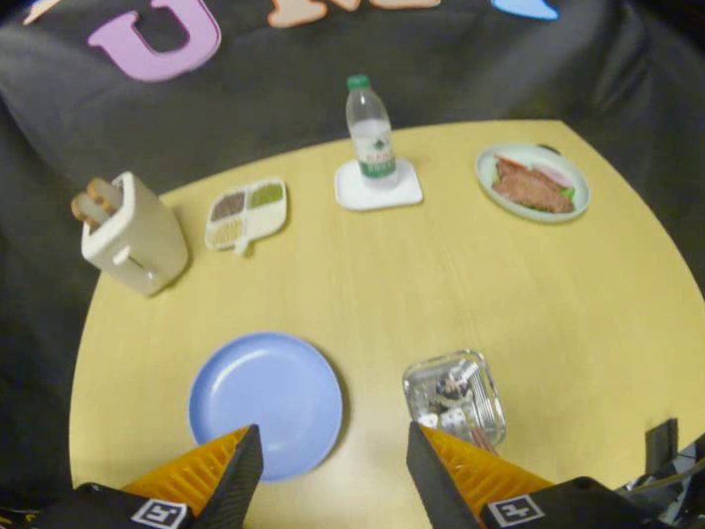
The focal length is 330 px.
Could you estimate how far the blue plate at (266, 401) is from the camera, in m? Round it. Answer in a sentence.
The z-distance from the camera to the blue plate at (266, 401) is 0.35 m.
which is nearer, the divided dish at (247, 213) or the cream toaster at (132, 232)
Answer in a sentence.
In this photo, of the divided dish at (247, 213) and the cream toaster at (132, 232), the one closer to the camera is the cream toaster.
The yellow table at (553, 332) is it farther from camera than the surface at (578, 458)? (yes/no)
yes
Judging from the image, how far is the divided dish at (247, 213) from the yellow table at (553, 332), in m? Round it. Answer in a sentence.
The estimated distance from the yellow table at (553, 332) to the divided dish at (247, 213) is 0.53 m.
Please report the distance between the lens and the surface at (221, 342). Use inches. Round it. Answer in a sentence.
Relative to the camera, the surface at (221, 342) sits at a depth of 17 in.
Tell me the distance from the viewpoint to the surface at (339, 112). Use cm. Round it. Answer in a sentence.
The surface at (339, 112) has a depth from the camera of 65 cm.
